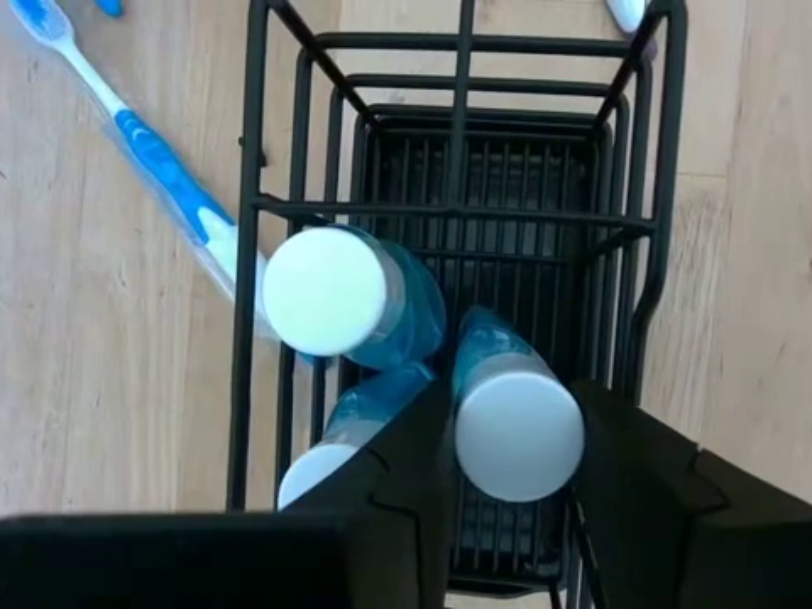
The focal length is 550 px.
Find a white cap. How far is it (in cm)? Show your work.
Position in the image: (510, 422)
Opposite edges: (519, 371), (519, 501)
Span in pixels = 501 − 371 = 130 px
Physical span ≈ 2.1 cm
Distance = focal length × physical span ÷ span in pixels = 550 × 2.1 ÷ 130 = 8.9 cm
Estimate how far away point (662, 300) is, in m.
0.189
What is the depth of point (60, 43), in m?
0.199
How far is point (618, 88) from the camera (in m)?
0.123
